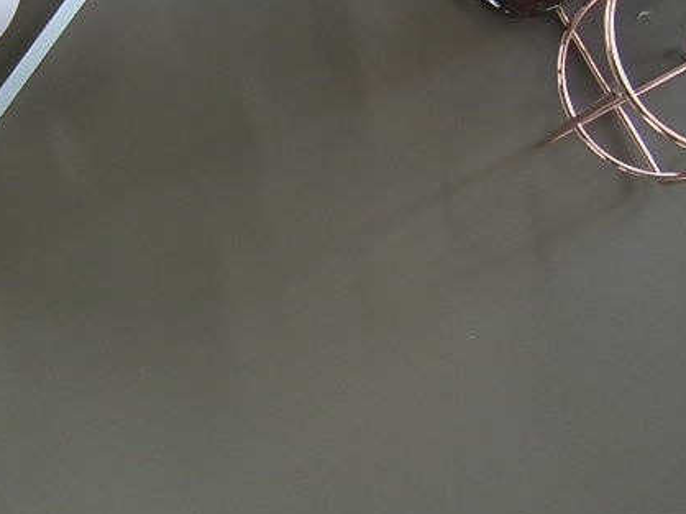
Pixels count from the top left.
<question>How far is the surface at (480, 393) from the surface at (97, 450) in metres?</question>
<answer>0.183 m</answer>
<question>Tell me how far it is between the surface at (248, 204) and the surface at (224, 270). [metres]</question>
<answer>0.034 m</answer>
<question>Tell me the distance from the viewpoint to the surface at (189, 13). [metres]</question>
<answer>0.369 m</answer>
